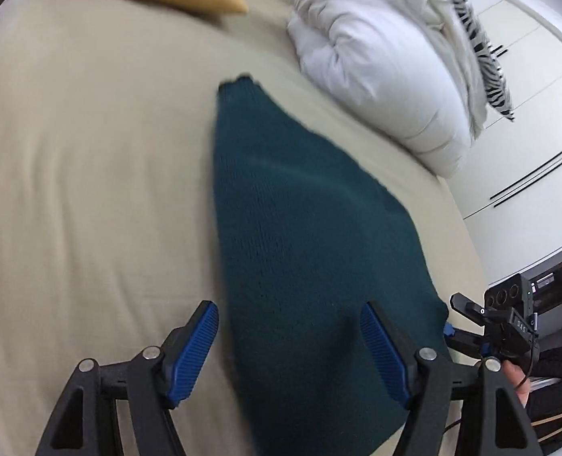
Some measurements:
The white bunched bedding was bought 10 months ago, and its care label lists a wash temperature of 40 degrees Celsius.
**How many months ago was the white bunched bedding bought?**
The white bunched bedding was bought 10 months ago.

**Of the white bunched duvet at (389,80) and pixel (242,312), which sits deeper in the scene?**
The white bunched duvet at (389,80)

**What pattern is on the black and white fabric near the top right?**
The fabric has a black and white striped pattern.

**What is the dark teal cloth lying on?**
The dark teal cloth is lying on a beige sheet.

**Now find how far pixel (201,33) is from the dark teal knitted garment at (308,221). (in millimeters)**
307 millimetres

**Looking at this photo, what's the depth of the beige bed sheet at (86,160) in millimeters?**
103 millimetres

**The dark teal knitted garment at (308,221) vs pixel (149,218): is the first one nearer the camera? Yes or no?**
No

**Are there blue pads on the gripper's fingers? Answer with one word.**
Yes

